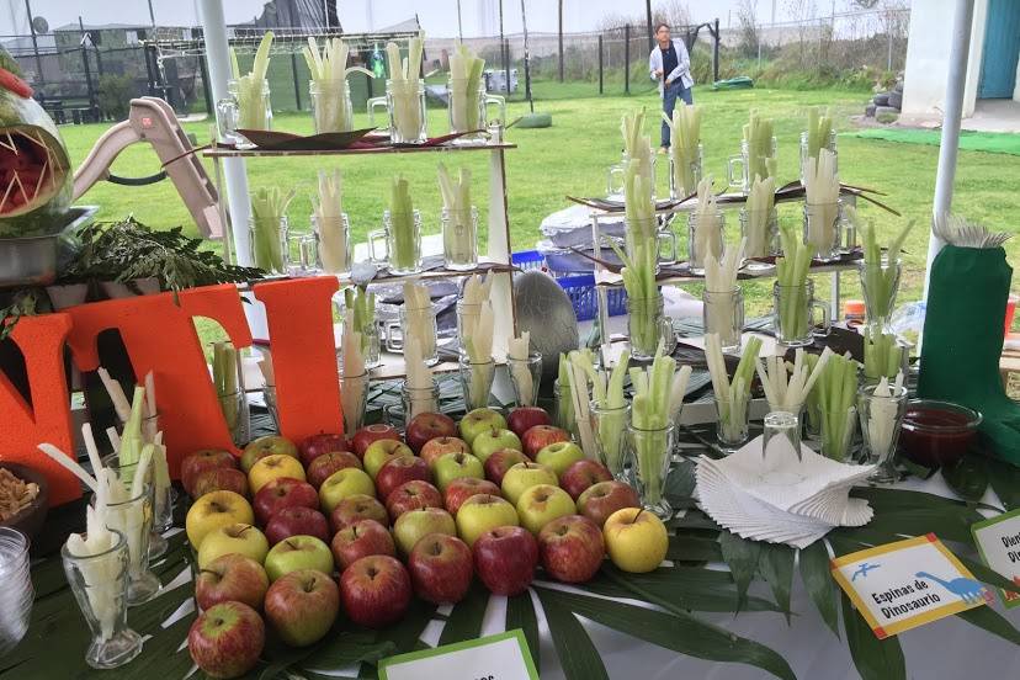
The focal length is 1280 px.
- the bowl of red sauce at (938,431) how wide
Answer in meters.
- 0.11m
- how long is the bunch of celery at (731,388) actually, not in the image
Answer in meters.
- 0.14m
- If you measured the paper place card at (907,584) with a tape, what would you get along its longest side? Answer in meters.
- 0.17m
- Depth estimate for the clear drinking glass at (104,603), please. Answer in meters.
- 1.28m
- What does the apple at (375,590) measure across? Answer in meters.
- 0.08m
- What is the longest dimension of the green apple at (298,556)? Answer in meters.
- 0.07m
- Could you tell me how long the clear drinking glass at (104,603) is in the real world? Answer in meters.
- 0.14m
